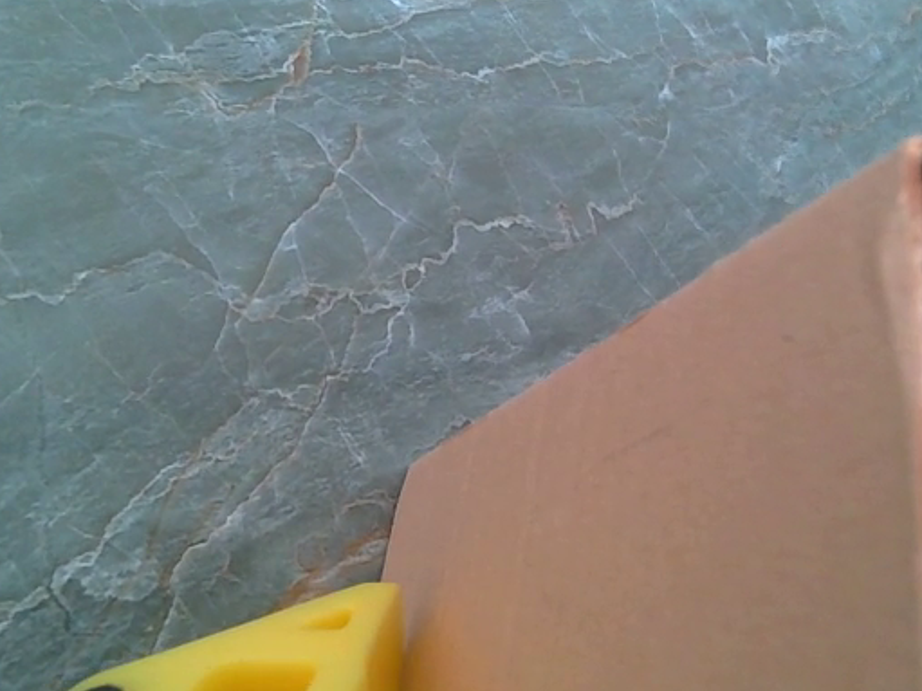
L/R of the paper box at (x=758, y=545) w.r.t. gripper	right
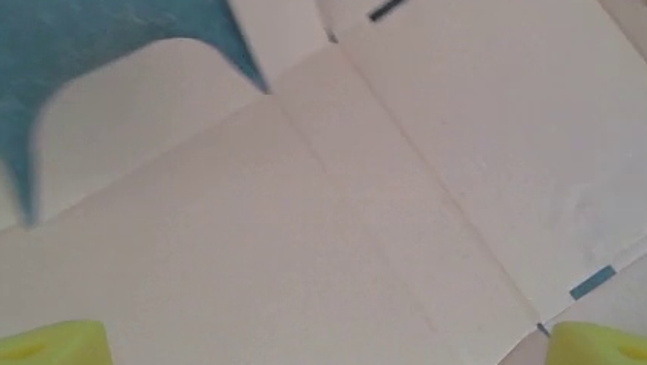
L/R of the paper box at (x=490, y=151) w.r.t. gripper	right
